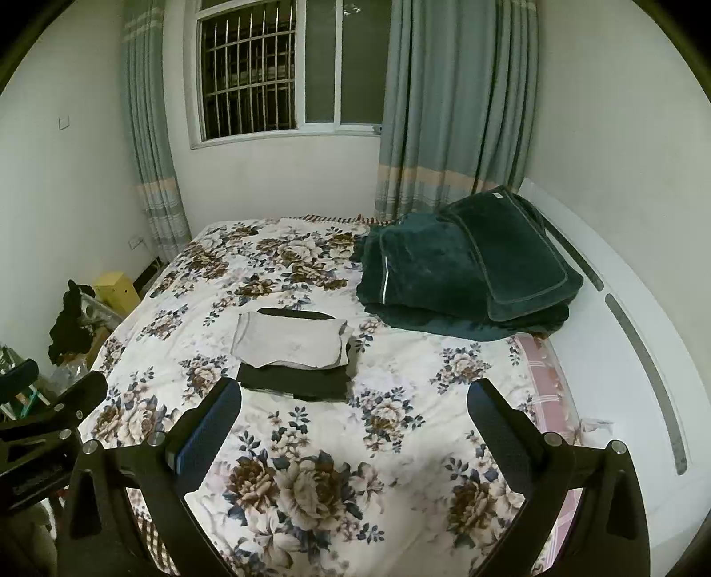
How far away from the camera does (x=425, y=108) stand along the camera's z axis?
1.16 meters

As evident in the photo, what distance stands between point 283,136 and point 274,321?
4.288 feet

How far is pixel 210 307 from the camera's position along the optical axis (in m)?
0.98

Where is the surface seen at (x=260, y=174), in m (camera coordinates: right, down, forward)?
(-0.597, -0.842, 1.616)

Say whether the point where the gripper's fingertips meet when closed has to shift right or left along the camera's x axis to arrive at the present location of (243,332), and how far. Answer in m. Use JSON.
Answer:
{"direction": "left", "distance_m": 0.280}

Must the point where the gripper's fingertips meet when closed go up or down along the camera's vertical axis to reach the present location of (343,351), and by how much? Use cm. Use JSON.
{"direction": "down", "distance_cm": 8.6}

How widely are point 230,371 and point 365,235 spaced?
90.5cm

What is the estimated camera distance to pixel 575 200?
32.13 inches

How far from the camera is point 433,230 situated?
102.5cm

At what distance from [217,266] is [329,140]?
3.181 ft

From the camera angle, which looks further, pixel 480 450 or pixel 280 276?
pixel 280 276

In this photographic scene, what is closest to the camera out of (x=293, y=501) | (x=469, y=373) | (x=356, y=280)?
(x=293, y=501)

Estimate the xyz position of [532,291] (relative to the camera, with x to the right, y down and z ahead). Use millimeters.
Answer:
(614, -33, 780)

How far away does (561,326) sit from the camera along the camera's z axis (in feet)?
2.77

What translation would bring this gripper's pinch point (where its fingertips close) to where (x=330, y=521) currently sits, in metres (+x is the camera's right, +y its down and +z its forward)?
(-0.045, 0.468, 0.349)

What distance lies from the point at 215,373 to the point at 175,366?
0.16m

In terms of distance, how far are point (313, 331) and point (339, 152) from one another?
122.8cm

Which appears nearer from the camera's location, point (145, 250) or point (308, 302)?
point (308, 302)

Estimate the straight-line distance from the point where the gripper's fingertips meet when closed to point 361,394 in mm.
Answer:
664

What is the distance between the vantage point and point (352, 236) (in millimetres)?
1342

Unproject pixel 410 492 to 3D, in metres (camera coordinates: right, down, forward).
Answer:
(0.147, 0.462, 0.536)

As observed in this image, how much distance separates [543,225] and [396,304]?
814 mm

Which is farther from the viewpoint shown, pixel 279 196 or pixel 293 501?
pixel 279 196

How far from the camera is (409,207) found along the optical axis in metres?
1.58

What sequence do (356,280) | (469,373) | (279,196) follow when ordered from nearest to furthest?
(469,373), (356,280), (279,196)

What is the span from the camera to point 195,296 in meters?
1.02

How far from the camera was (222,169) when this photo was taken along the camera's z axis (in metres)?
1.61
